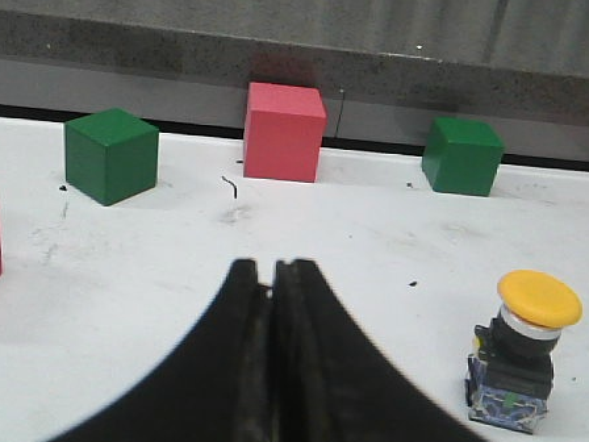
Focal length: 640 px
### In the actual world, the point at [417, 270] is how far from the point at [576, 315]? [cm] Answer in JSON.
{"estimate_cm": 14.1}

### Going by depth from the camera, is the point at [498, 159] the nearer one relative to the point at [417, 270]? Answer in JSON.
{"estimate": false}

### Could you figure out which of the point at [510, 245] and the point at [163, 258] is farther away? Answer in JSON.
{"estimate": "point at [510, 245]"}

